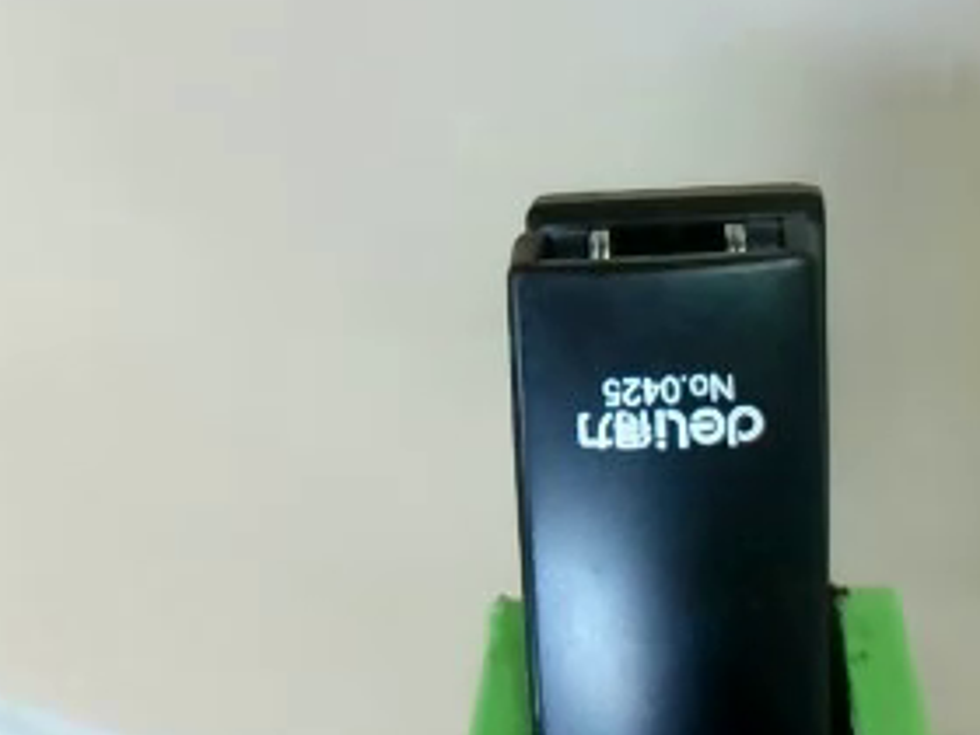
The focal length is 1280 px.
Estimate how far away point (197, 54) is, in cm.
29.6
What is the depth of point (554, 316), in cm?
11.4
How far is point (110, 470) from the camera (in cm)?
35.1
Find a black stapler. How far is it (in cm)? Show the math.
Location: (666, 551)
Edge pixels: (526, 660), (827, 654)
Size in the image = sqrt((827 - 526)^2 + (660 - 654)^2) = 301 px
Real size ≈ 2.8 cm
Depth = focal length * real size / size in the image = 1280 * 2.8 / 301 = 11.9 cm
